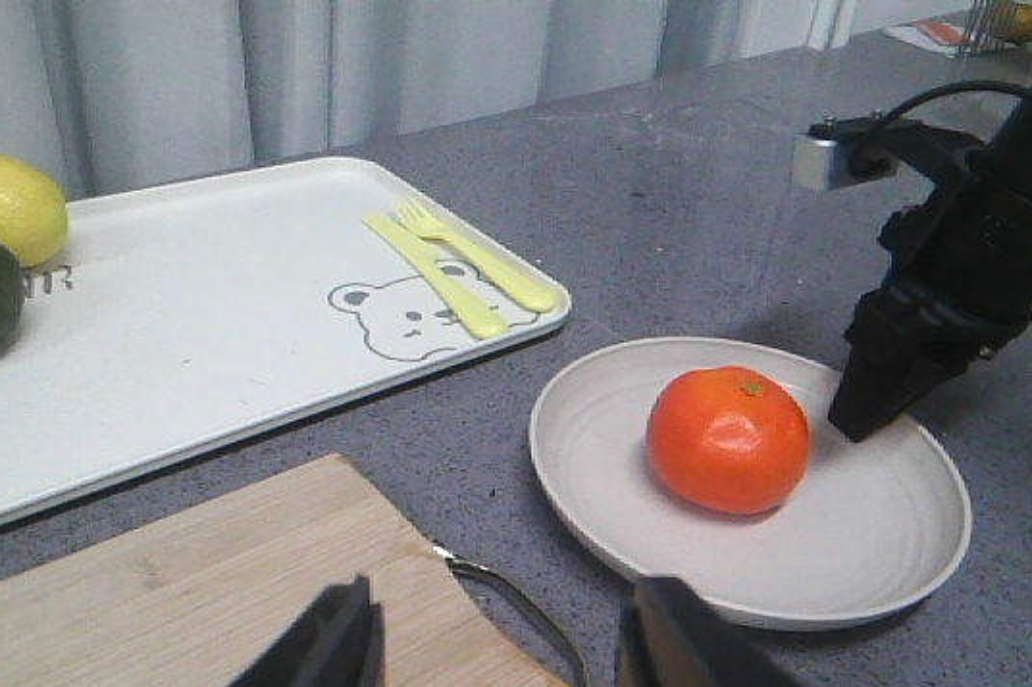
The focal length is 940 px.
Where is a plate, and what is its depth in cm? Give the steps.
Location: (871, 534)
Edge pixels: (539, 398), (958, 565)
Size in pixels = √((958 − 539)² + (565 − 398)²) = 451 px
Real size ≈ 19.5 cm
Depth = focal length × real size ÷ size in pixels = 940 × 19.5 ÷ 451 = 40.6 cm
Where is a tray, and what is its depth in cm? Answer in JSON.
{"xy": [220, 308], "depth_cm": 54.1}
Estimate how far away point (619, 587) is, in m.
0.397
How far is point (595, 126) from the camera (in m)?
0.853
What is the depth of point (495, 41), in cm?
84.0
